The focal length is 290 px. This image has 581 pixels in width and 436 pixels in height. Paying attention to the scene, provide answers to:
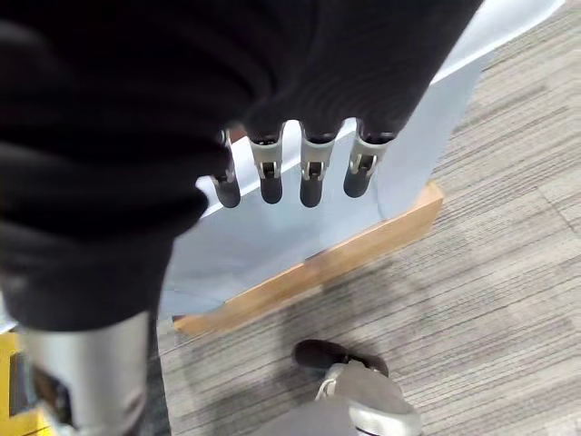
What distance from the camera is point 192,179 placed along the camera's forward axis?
0.069 meters

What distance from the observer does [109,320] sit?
0.070 meters

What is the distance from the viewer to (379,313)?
0.590m

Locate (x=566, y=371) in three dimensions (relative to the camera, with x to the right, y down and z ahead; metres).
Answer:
(0.488, 0.236, 0.477)

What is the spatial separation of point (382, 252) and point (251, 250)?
0.350 metres

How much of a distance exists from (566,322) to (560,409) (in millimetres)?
144

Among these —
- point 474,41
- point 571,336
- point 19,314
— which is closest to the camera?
point 19,314

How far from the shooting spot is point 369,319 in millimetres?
594

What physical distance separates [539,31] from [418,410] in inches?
32.65

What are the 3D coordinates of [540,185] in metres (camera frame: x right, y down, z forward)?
(0.509, -0.089, 0.554)

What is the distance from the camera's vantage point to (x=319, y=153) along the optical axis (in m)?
0.159

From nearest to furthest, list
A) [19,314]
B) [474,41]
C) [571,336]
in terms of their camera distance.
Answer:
[19,314]
[474,41]
[571,336]

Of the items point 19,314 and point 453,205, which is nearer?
point 19,314

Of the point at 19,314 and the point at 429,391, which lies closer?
the point at 19,314

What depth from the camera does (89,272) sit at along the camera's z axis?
0.059 meters

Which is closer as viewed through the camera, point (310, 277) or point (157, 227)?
point (157, 227)

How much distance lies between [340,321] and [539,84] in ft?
2.103

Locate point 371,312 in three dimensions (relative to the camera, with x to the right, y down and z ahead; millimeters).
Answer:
(197, 166, 595)

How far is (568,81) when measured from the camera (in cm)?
57.4

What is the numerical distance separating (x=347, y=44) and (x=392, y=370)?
62.0 cm

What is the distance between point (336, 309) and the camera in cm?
61.7

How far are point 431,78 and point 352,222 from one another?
35.0 centimetres

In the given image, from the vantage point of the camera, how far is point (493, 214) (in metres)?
0.569
